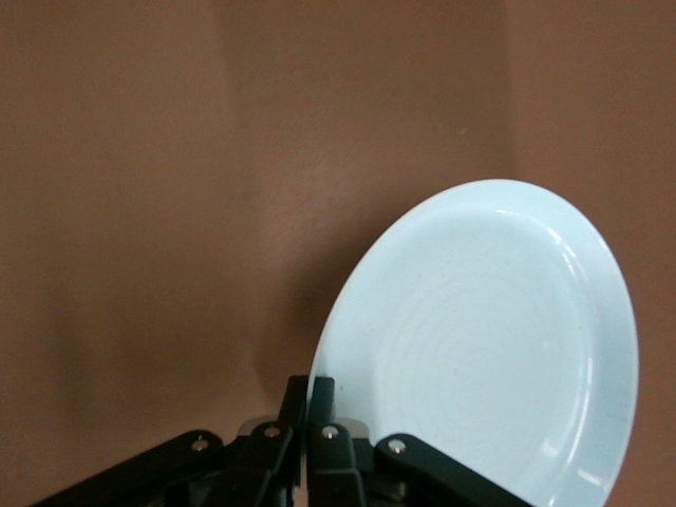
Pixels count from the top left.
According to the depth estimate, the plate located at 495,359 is 18 cm from the camera.
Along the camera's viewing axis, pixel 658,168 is 28 cm out.
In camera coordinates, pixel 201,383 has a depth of 22 cm.
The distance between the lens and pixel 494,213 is 17 cm.
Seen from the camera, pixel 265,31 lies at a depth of 23 cm.
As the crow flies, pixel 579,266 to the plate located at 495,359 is 6 cm.
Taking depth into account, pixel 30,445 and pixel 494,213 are 25 cm apart.
